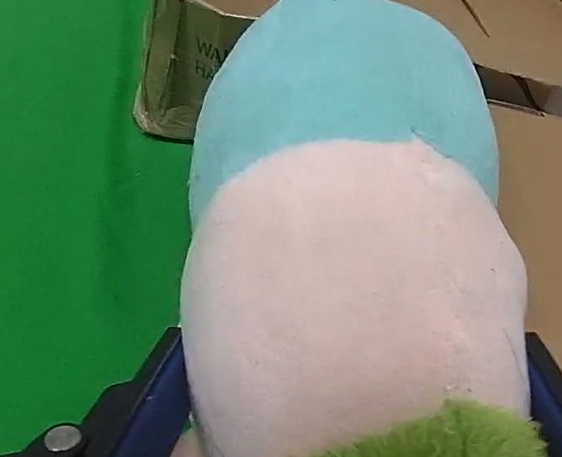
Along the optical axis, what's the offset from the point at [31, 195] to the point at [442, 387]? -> -17.1 centimeters
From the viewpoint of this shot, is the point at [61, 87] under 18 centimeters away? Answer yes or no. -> No
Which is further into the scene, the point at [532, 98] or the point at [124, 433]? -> The point at [532, 98]
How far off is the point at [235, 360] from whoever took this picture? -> 9.0 centimeters
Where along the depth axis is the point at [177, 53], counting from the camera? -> 24.0 centimeters
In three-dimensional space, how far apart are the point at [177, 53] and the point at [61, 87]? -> 11.9 centimeters
